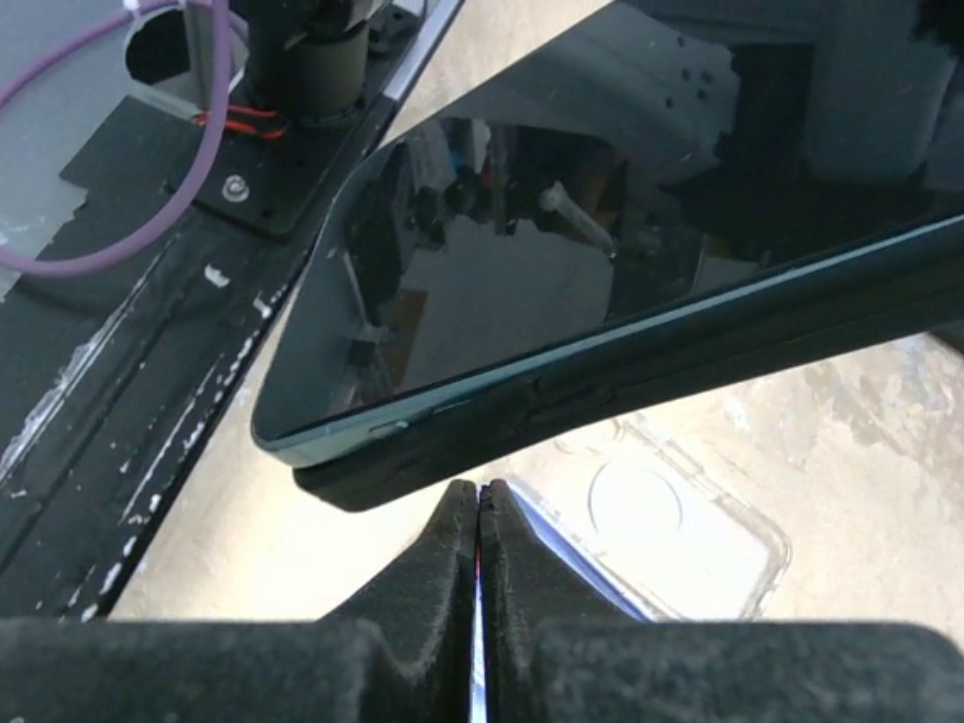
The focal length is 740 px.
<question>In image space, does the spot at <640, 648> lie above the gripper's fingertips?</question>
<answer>no</answer>
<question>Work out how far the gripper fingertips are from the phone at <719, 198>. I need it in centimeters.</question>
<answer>8.7 centimeters</answer>
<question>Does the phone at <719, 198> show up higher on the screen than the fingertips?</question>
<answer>yes</answer>
